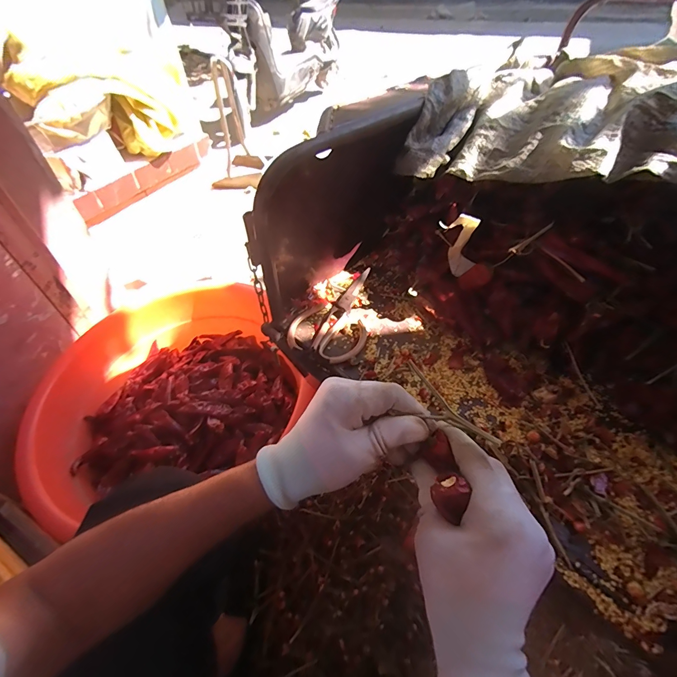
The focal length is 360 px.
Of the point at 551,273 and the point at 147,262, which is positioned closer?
the point at 551,273

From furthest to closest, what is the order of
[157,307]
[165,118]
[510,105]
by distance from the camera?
[165,118]
[157,307]
[510,105]

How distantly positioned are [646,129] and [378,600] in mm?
760

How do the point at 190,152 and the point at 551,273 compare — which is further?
the point at 190,152

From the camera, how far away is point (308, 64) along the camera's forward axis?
2294 millimetres

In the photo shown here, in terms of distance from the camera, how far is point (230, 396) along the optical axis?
783 millimetres

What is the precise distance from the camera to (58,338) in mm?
845

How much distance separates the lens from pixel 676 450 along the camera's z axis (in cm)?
38.3

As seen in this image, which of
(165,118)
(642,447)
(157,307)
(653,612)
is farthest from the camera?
(165,118)

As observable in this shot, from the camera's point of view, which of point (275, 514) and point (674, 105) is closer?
point (674, 105)

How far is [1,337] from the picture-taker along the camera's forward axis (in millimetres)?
722

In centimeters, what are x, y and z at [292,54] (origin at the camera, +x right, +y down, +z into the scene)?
(-28.6, -177.7, 224.5)

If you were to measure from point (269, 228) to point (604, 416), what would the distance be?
0.447 meters

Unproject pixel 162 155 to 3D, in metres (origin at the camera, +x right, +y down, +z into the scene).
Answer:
(-0.625, -0.649, 1.276)

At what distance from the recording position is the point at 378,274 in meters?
0.603

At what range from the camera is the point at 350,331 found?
1.701 ft

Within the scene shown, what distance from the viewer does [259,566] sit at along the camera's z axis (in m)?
0.670

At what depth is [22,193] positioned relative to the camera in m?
0.763

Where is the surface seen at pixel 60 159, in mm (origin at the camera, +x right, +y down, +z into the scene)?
(-782, -503, 1013)

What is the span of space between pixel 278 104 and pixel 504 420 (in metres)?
2.455

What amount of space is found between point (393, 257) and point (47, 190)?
82.6 cm

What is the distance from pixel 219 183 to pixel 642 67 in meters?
1.629

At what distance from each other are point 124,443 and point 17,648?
21.24 inches
